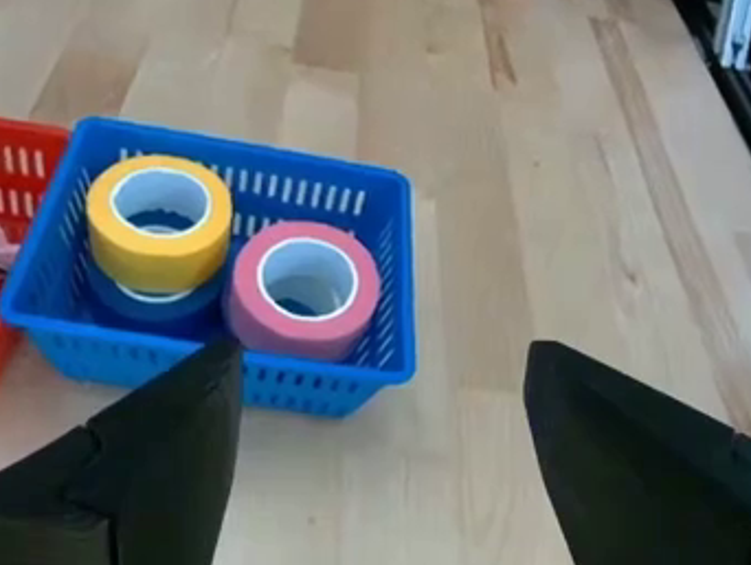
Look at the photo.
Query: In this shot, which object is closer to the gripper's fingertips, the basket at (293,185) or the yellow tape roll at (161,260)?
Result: The yellow tape roll
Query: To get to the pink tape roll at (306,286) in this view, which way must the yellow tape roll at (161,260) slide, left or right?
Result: Right
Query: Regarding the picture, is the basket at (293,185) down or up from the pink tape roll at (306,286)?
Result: Up
